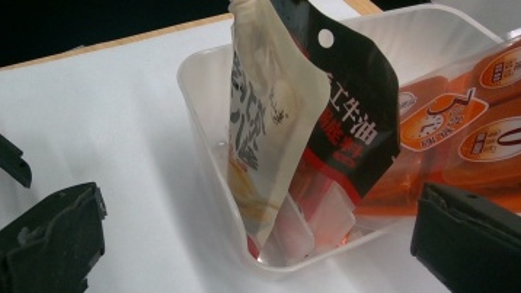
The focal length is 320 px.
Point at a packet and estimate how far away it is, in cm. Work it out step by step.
Position in the image: (342, 139)
Endpoints: (229, 131), (398, 132)
Size in pixels = sqrt((398 - 229)**2 + (132 - 131)**2) = 169 px
Actual size ~ 7.9 cm
Depth = focal length * actual size / size in pixels = 320 * 7.9 / 169 = 15.0 cm
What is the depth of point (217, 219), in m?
0.25
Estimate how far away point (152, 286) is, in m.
0.22
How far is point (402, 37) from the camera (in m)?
0.27
